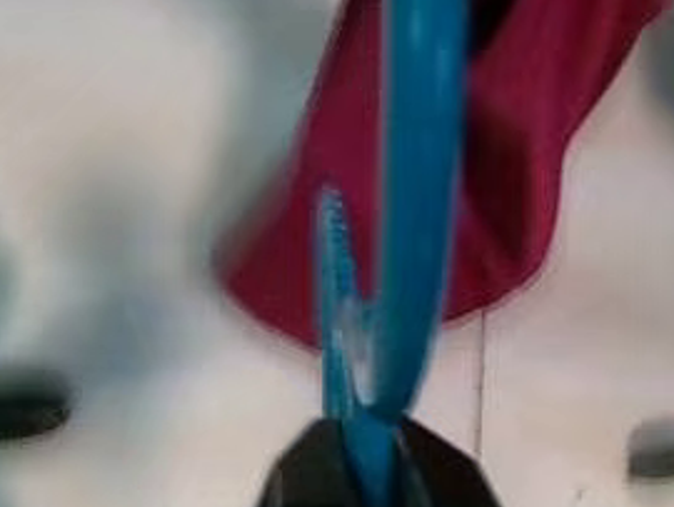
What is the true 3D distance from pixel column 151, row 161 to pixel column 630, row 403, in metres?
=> 0.482 metres
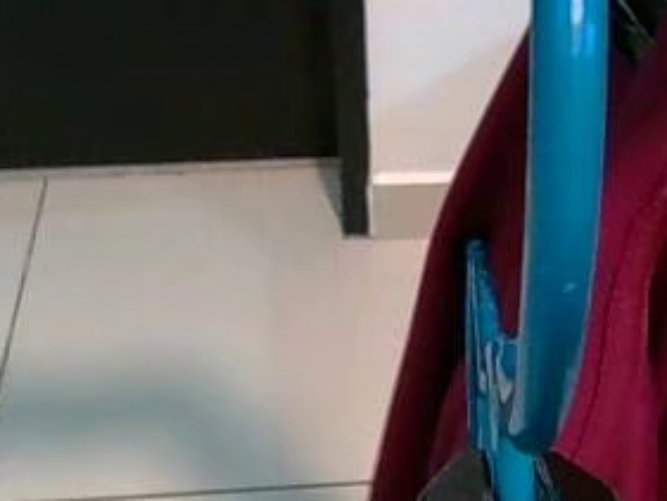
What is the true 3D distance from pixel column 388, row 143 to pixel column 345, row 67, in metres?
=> 0.117 metres
